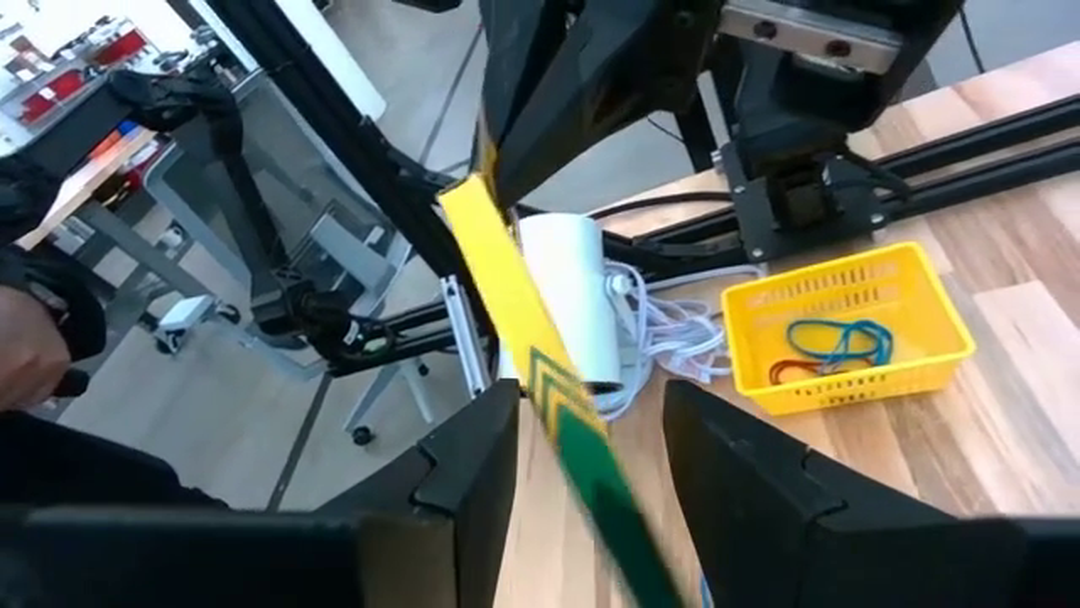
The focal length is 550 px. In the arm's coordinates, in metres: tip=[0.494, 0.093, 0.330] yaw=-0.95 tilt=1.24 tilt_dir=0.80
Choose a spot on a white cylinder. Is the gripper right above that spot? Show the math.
White cylinder: at (561, 235)
Where the gripper would land: (592, 399)
Error right in the picture ≈ -0.079 m
Error up in the picture ≈ 0.322 m
Picture right, in the arm's axes = (cos(yaw), sin(yaw)) = (cos(-0.95), sin(-0.95)) = (0.582, -0.813)
Picture up, in the arm's axes = (-sin(yaw), cos(yaw)) = (0.813, 0.582)
Move = error right · picture right + error up · picture up = -0.079 · (0.582, -0.813) + 0.322 · (0.813, 0.582) = (0.216, 0.252) m
Target = tip + move = (0.494, 0.093) + (0.216, 0.252) = (0.710, 0.345) m
Distance to move = √(0.216² + 0.252²) = 0.332 m
Lined up (within 0.02 m)? 0.332 ≥ 0.02, so no
